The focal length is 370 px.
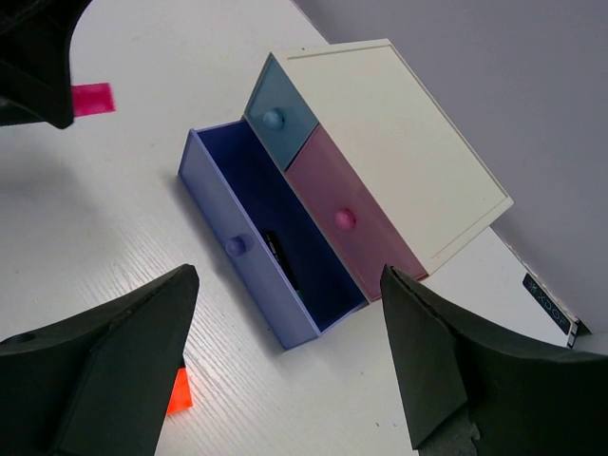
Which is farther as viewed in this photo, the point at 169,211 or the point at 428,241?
the point at 169,211

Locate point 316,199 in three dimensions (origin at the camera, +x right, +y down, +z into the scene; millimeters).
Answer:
(12, -31, 347)

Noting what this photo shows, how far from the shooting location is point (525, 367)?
54 mm

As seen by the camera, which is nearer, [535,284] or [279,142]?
[279,142]

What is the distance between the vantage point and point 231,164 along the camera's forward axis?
1.442 feet

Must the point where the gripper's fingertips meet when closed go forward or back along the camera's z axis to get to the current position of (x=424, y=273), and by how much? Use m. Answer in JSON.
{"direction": "forward", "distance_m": 0.139}

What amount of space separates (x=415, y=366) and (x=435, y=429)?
19mm

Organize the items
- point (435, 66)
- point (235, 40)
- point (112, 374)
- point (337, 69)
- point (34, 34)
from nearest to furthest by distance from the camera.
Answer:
point (112, 374) < point (34, 34) < point (337, 69) < point (235, 40) < point (435, 66)

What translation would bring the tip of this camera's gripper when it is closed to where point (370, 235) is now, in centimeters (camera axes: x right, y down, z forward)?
(6.3, -1.5, 16.6)

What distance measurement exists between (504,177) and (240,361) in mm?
520

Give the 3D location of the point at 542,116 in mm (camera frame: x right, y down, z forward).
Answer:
(348, -171, 536)

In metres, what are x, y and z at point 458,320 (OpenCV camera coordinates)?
(0.038, 0.021, 0.091)

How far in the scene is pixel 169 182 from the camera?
0.399 meters

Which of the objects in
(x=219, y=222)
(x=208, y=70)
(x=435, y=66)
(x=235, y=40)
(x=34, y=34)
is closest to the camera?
(x=34, y=34)

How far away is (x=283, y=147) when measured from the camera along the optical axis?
1.154 feet

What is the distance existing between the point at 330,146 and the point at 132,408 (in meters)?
0.253

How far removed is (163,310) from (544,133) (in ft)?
2.006

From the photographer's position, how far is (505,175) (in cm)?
61.2

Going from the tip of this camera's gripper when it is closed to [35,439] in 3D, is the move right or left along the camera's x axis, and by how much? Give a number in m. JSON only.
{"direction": "left", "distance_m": 0.041}

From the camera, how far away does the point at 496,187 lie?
38.5cm

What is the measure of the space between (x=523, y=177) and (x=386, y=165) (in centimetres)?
39.7

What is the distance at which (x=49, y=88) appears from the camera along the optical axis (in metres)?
0.239

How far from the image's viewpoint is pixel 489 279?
1.867 ft

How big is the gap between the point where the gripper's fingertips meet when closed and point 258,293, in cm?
22.8

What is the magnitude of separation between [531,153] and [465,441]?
2.004 ft

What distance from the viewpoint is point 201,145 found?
0.344 meters

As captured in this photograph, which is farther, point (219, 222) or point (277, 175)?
point (277, 175)
